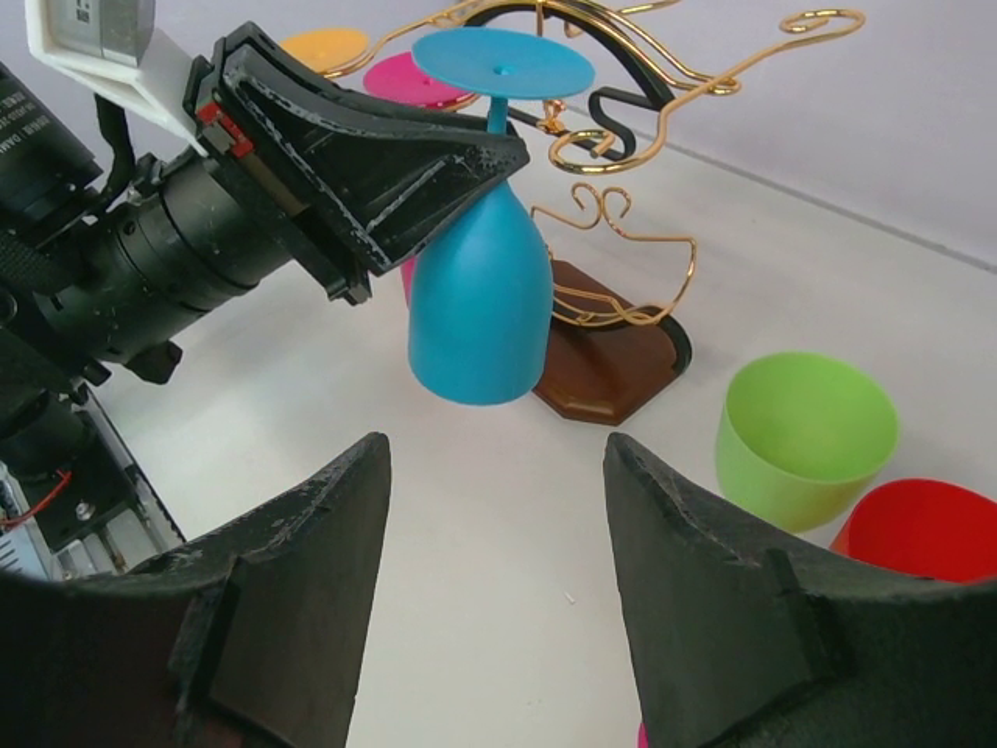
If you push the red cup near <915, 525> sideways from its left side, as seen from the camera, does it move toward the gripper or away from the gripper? away from the gripper
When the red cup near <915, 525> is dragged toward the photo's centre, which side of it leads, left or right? left
